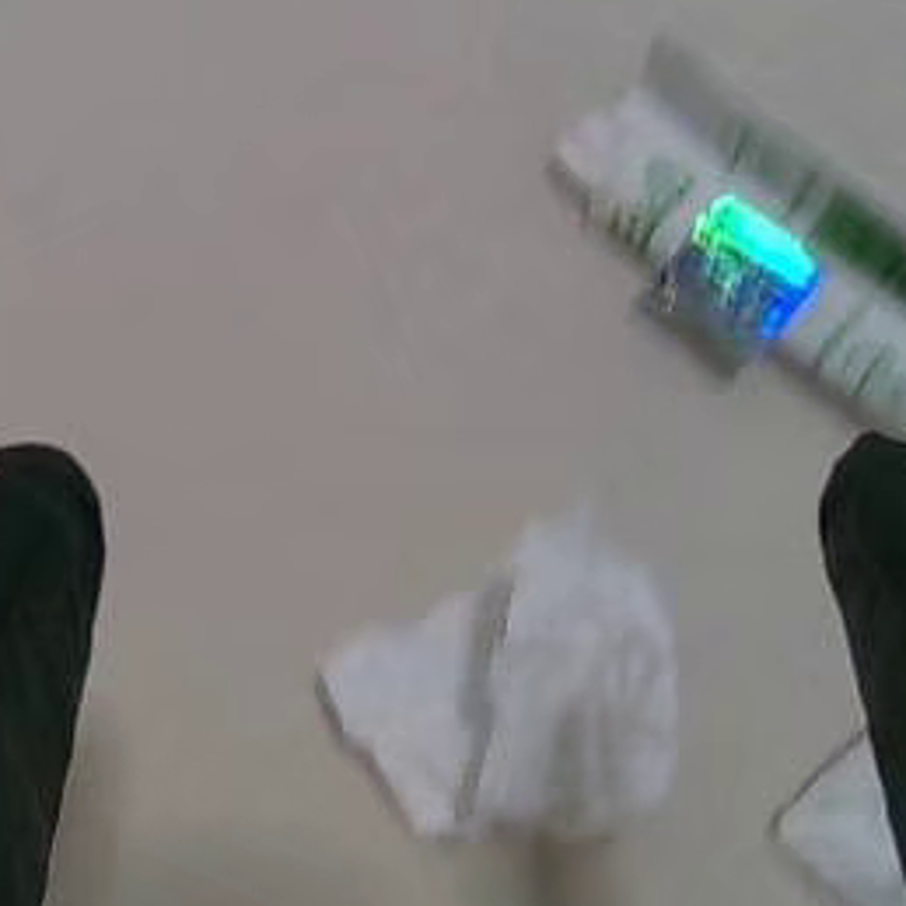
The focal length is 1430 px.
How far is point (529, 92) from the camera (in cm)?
28.7
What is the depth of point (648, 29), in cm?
29.5
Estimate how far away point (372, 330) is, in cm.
25.9
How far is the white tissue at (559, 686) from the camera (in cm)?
22.9
